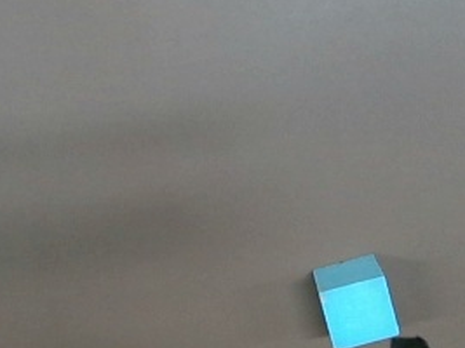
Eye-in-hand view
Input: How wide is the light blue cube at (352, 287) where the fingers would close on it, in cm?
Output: 6.0 centimetres
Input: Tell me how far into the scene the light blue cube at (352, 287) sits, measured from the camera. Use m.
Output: 0.607 metres
